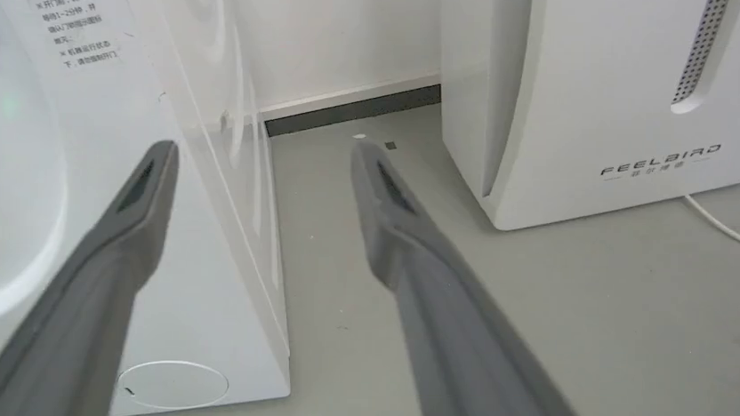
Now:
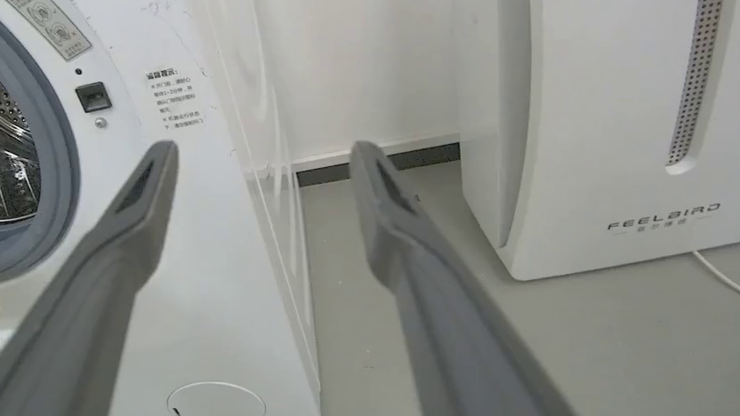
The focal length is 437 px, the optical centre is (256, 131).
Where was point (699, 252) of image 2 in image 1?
[691, 196]
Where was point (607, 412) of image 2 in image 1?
[596, 370]
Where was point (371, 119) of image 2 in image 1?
[345, 62]
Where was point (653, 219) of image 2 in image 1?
[649, 162]
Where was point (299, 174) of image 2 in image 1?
[267, 123]
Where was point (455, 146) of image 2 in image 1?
[436, 88]
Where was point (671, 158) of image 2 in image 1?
[676, 96]
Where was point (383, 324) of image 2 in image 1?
[358, 282]
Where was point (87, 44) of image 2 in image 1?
out of view
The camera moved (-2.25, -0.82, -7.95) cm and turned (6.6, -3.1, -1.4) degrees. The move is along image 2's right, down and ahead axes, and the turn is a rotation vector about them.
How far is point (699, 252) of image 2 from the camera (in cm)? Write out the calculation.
In image 1: (691, 196)
Lens distortion: too large to triangulate
Estimated depth ≈ 59.8 cm
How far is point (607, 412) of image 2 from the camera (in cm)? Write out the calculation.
In image 1: (596, 370)
Lens distortion: too large to triangulate
Estimated depth ≈ 47.4 cm
